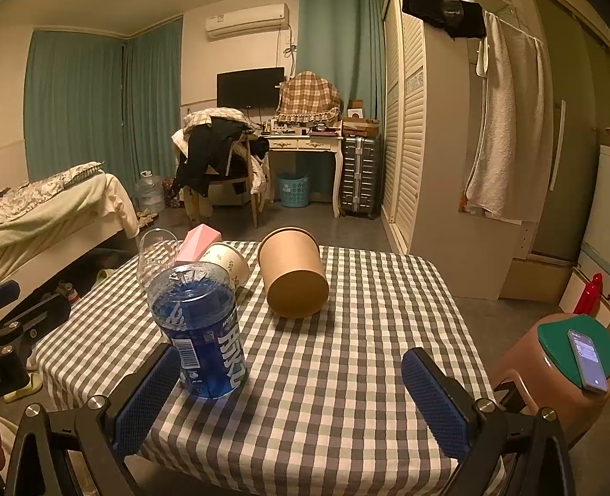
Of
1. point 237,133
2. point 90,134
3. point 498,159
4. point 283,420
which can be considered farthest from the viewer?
point 90,134

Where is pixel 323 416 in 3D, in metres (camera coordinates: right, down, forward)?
(0.017, 0.141, 0.192)

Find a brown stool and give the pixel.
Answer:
[551, 369]

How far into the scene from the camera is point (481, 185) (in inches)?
38.25

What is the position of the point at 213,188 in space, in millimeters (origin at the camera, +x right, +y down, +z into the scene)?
(-862, -578, 2386)

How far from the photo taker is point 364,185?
2.205m

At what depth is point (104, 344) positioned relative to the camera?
0.244 metres

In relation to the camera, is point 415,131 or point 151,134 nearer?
point 415,131

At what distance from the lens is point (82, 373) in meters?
0.196

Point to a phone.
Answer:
[588, 360]

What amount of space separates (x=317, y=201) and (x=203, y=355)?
2.617m

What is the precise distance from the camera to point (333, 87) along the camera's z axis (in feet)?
7.271

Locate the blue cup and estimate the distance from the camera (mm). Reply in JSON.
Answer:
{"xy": [200, 326], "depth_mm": 173}

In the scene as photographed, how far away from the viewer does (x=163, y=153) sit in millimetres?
2894

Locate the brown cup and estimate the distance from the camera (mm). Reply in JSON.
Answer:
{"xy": [292, 272], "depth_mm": 285}

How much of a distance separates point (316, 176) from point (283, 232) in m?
2.347

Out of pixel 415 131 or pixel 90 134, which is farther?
pixel 90 134

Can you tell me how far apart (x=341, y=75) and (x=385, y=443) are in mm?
2769

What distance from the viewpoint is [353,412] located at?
19.6 centimetres

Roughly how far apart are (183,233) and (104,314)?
1.802 meters

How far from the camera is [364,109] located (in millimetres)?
2303
